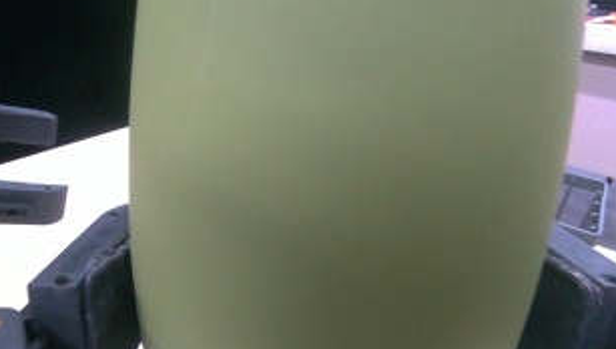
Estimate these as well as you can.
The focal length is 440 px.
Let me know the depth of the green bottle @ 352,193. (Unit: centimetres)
5.3
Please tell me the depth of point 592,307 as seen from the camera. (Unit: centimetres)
7.0
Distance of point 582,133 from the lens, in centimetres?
141.1
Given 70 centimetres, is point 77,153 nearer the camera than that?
yes
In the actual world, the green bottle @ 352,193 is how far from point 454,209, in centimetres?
1.3
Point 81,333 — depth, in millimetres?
65
